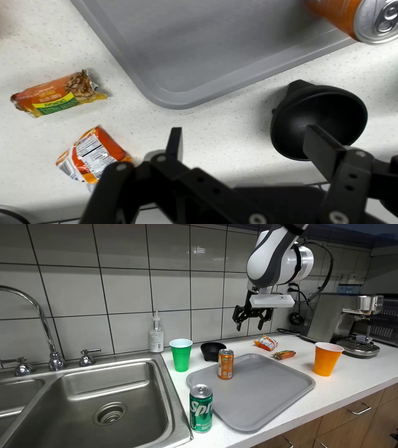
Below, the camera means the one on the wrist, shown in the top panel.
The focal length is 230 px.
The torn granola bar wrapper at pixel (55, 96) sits 12.1 in from the camera.
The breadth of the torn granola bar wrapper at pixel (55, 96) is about 1.7 in.
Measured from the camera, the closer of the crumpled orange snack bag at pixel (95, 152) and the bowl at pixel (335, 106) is the bowl.
